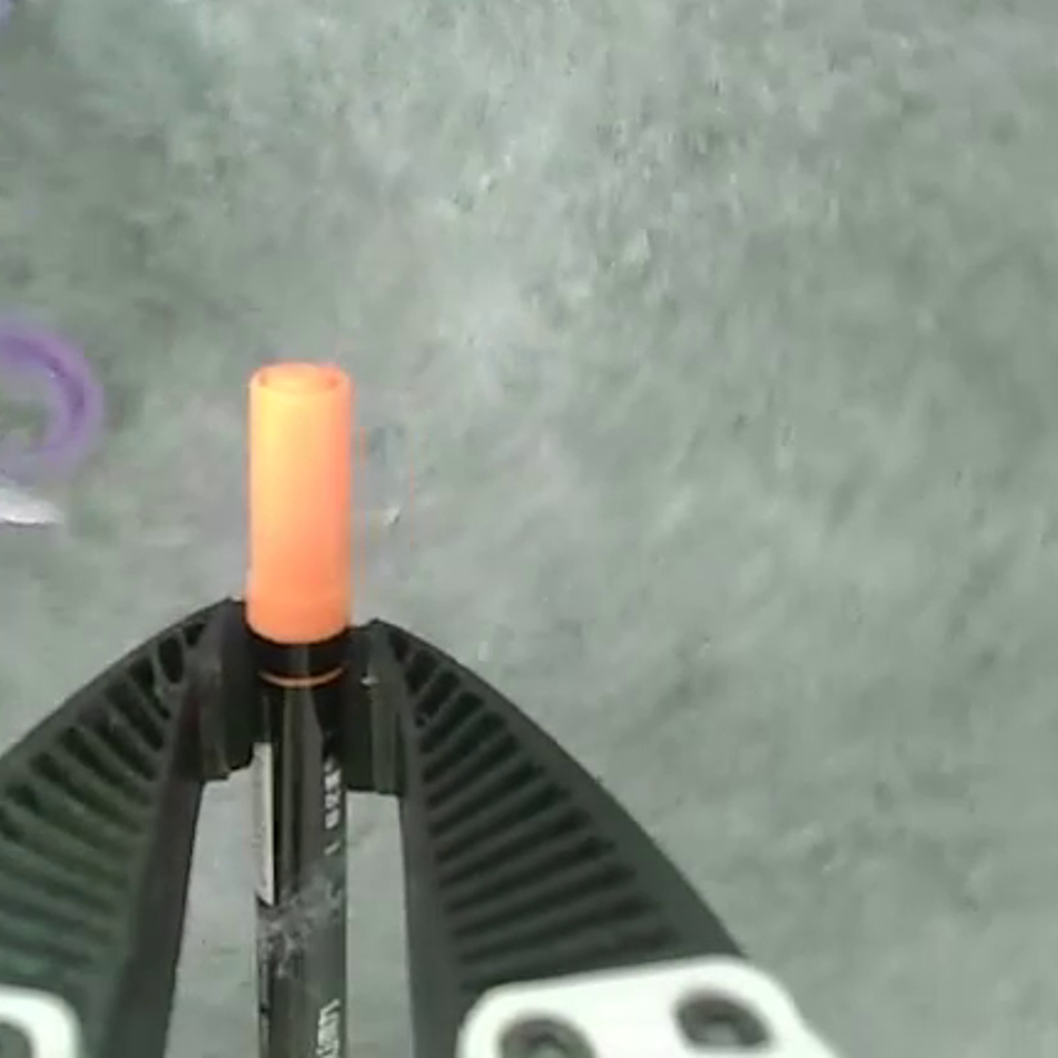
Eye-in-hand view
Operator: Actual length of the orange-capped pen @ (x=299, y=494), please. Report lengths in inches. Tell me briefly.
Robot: Taking its longest dimension, the orange-capped pen @ (x=299, y=494) measures about 1.3 in.
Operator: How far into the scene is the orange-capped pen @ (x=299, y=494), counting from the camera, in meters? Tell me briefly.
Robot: In camera coordinates, the orange-capped pen @ (x=299, y=494) has a depth of 0.122 m.
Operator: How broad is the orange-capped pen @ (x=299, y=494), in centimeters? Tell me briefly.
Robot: Width-wise, the orange-capped pen @ (x=299, y=494) comes in at 1.2 cm.
